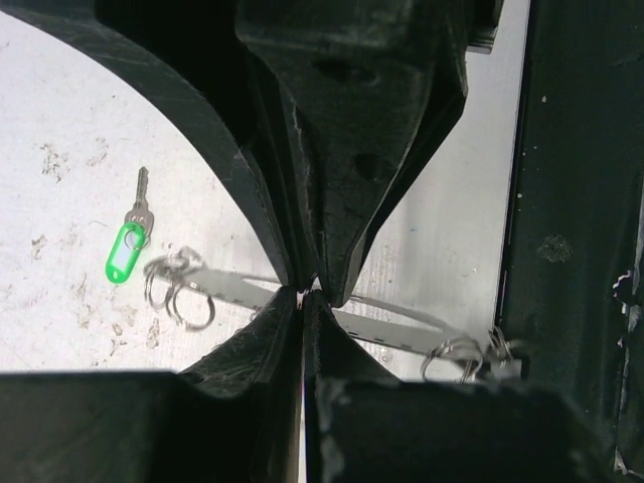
| pixel x=642, y=124 depth estimate | 9 inches |
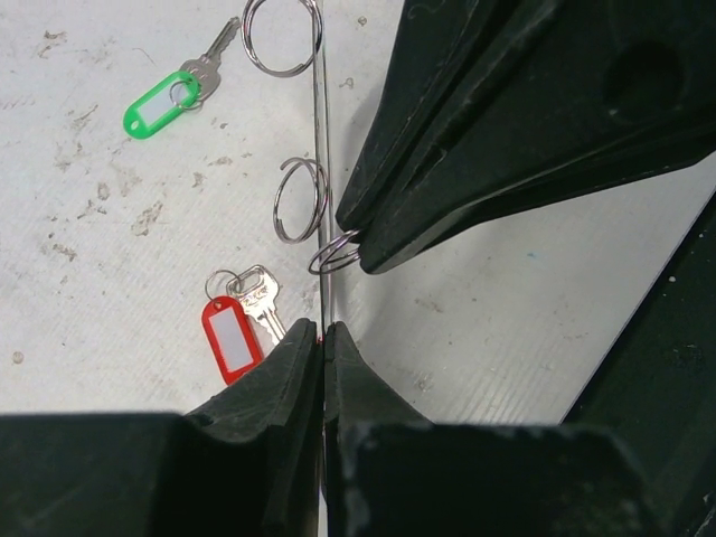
| pixel x=674, y=208 depth estimate | 9 inches |
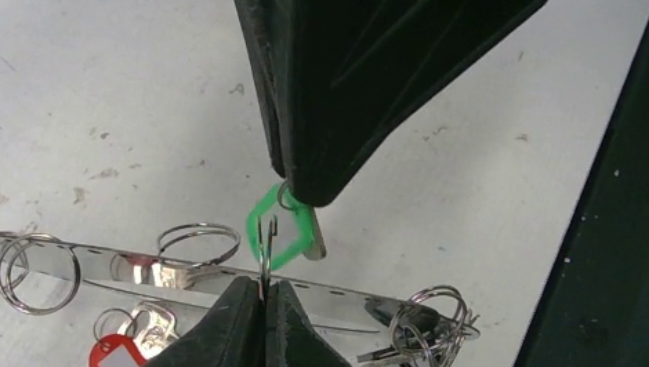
| pixel x=355, y=75 depth estimate | 5 inches |
